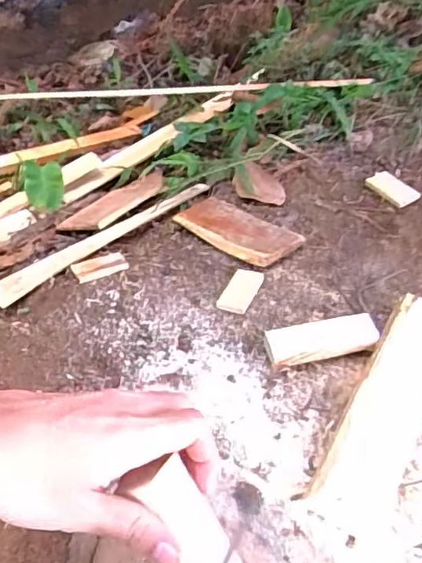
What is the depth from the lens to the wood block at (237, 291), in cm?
70.9
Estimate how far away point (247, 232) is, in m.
0.805
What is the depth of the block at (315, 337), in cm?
63.1
